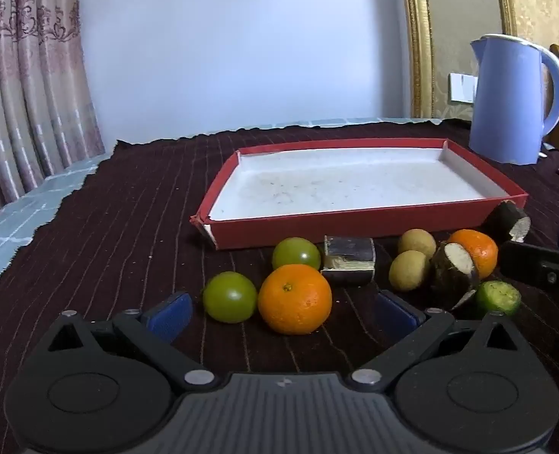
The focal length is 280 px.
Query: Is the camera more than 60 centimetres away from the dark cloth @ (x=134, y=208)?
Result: No.
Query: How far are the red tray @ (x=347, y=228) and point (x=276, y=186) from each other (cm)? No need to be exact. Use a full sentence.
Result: The distance of the red tray @ (x=347, y=228) from point (x=276, y=186) is about 14 centimetres.
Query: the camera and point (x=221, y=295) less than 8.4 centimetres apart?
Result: No.
